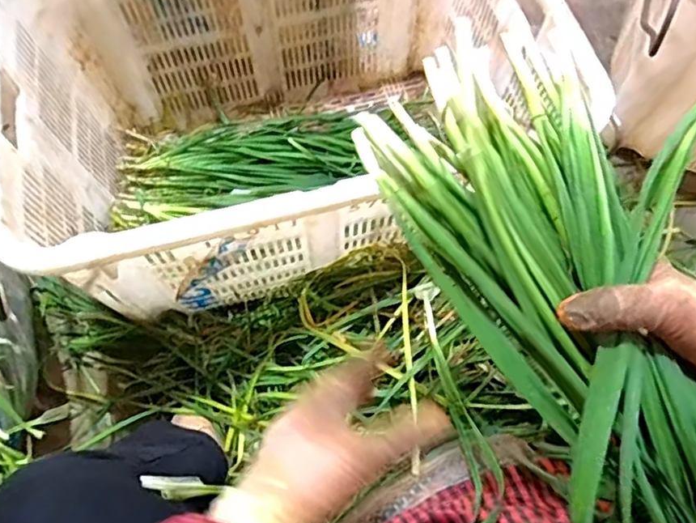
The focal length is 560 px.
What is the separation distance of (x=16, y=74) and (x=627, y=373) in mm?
753

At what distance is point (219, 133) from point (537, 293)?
79.5 cm

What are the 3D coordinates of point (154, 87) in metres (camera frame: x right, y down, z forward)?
(-0.338, -0.302, 0.966)

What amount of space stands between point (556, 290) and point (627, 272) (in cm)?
4.1

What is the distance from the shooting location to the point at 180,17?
34.21 inches

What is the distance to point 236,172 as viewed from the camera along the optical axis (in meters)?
0.929

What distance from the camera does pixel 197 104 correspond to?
3.353 feet

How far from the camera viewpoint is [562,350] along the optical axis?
1.093 feet

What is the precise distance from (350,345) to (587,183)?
40.4 cm

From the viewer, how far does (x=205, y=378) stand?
760 millimetres

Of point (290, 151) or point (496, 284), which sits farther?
point (290, 151)

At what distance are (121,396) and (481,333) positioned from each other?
0.626 meters

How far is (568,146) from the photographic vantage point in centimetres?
34.0

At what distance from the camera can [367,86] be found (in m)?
1.094

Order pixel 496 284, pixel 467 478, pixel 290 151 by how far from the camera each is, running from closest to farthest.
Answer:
pixel 496 284 → pixel 467 478 → pixel 290 151

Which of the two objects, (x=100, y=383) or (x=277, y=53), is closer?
(x=100, y=383)

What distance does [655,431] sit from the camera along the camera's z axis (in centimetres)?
31.8

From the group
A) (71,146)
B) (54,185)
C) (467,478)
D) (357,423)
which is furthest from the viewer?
(71,146)

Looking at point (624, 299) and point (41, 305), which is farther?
point (41, 305)

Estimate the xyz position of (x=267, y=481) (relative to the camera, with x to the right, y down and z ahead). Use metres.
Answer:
(-0.047, 0.128, 0.322)

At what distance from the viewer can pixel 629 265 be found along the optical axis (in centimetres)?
32.9

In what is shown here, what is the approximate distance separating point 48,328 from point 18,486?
0.513 meters

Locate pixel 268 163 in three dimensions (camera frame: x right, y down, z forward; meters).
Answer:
(-0.136, -0.165, 0.945)
